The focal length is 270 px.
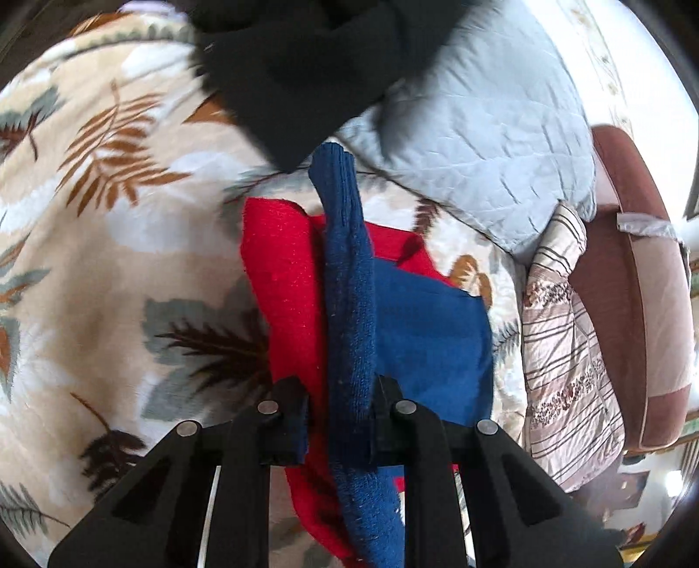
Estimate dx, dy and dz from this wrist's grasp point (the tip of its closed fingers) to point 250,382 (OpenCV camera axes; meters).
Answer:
(-0.067, 0.041, 0.063)

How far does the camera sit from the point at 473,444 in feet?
0.202

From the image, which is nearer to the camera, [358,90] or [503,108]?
[358,90]

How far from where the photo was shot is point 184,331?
0.176 metres

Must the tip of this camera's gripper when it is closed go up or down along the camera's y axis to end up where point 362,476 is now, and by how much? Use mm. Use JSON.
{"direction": "down", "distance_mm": 28}

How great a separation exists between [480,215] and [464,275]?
10.5 cm

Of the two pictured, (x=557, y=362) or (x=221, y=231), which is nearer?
(x=221, y=231)

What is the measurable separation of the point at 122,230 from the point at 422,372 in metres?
0.303

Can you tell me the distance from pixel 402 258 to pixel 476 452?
251 mm

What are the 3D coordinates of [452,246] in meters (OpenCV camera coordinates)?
(0.177, -0.060, 0.380)

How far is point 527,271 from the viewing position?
50.9 cm

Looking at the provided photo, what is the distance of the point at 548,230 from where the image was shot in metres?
0.425

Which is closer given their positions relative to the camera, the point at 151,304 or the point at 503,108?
the point at 151,304

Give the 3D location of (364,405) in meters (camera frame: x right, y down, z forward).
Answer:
(0.009, 0.039, 0.081)

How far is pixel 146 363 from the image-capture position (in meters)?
0.153

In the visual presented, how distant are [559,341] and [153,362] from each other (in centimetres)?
69.1

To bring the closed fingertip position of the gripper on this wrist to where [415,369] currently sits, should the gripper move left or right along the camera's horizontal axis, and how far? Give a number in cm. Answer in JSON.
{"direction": "right", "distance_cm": 7.9}

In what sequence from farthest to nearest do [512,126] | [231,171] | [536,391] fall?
[536,391]
[512,126]
[231,171]

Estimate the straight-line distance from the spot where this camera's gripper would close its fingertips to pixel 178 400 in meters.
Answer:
0.130

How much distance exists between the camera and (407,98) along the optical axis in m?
0.252

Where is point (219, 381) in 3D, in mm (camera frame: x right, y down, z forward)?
(-89, 73, 181)

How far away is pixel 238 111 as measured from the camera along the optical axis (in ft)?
0.727

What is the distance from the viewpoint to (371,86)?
7.82 inches

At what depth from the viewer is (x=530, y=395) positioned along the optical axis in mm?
422

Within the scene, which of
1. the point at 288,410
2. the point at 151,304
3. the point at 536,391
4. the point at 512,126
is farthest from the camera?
the point at 536,391

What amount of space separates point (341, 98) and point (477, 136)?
0.183 meters

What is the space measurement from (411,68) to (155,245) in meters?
0.297
